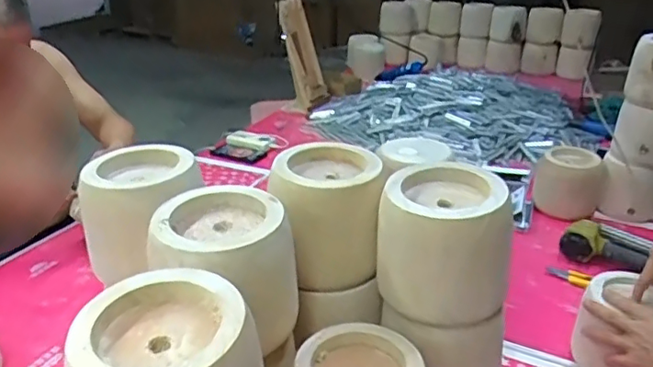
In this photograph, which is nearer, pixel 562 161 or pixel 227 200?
pixel 227 200

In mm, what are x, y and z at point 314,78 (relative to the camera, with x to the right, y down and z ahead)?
(-38, -335, 1859)

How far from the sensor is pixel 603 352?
81.9cm

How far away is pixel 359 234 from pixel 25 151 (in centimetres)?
105.1

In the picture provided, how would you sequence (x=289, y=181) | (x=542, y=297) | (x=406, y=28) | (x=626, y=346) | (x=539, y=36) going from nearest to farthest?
(x=289, y=181) → (x=626, y=346) → (x=542, y=297) → (x=539, y=36) → (x=406, y=28)

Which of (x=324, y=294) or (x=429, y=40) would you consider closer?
(x=324, y=294)

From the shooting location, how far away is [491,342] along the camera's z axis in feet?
2.034

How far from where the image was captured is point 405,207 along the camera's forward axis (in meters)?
0.547

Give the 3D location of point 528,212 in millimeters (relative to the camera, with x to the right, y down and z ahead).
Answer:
(446, 63, 1279)

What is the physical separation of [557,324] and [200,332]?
2.444 feet

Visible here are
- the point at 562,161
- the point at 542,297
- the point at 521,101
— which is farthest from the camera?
the point at 521,101

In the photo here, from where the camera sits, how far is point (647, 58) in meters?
1.135

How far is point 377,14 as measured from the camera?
6.750ft

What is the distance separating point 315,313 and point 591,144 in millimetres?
1287

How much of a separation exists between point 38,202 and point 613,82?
1.749 meters

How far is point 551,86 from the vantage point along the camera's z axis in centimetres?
196.2

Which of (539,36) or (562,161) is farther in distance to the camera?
(539,36)

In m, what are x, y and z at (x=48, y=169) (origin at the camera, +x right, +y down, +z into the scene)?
(-0.663, -0.033, 1.386)

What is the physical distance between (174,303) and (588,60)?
7.028ft

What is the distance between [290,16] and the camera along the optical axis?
1764mm

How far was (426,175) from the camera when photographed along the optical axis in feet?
1.987

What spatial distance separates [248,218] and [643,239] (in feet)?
3.167

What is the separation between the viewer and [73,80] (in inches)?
54.29
